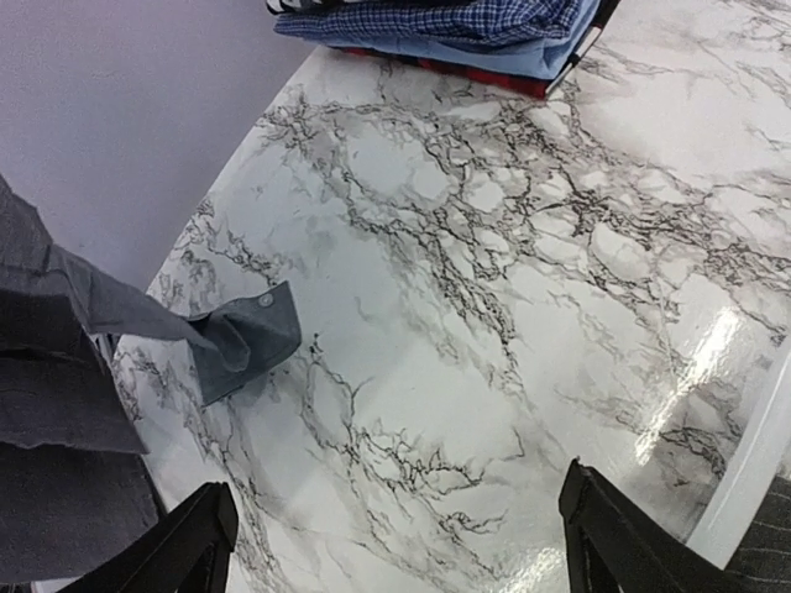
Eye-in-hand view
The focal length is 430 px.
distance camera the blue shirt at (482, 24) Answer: 8.4 inches
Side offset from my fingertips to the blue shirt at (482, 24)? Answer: 2.3 inches right
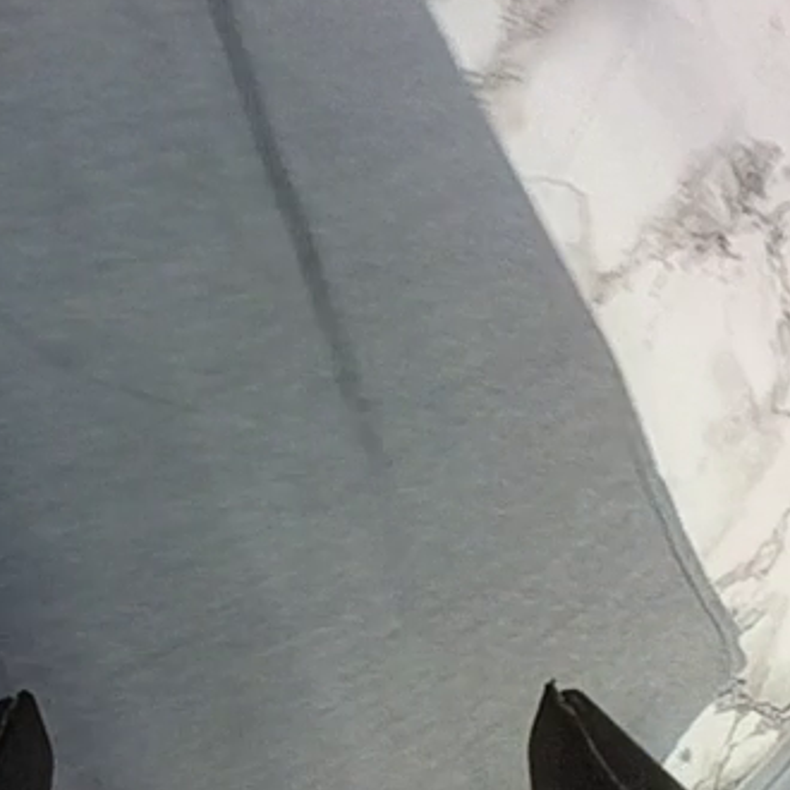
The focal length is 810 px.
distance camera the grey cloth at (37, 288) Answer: 7.5 inches
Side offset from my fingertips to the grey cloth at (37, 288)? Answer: 2.4 inches left
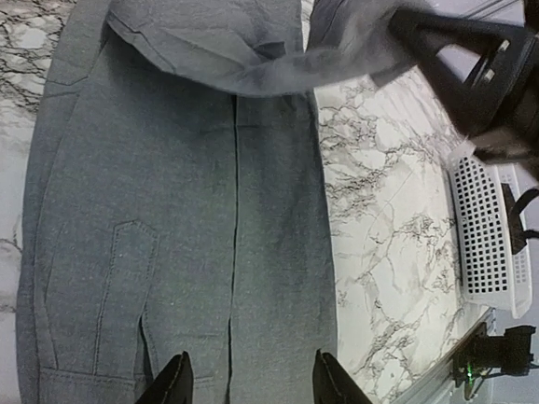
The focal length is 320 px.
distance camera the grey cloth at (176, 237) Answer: 7.9 inches
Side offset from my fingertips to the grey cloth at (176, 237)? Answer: 1.9 inches left
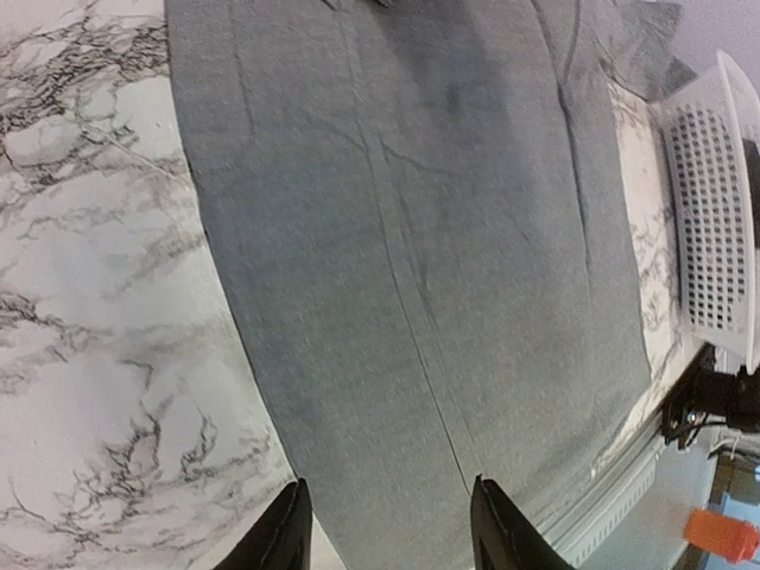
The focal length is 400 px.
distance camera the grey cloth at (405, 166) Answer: 8.1 inches
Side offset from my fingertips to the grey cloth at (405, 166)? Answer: 0.3 inches right
